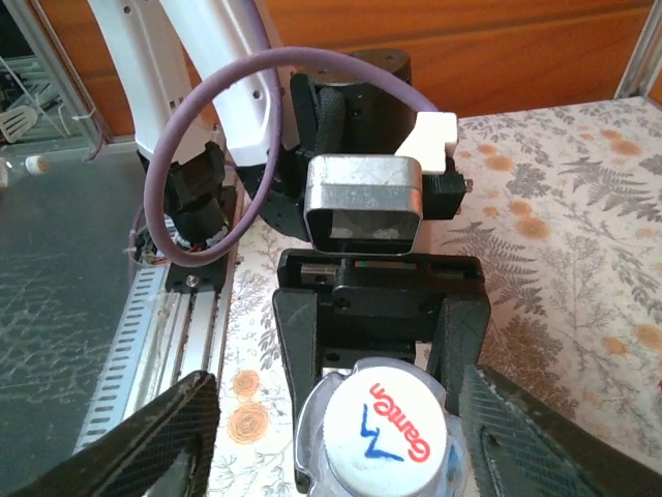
my fingertips and the plain bluish bottle at pixel column 375, row 434, less than 40 millimetres apart?
yes

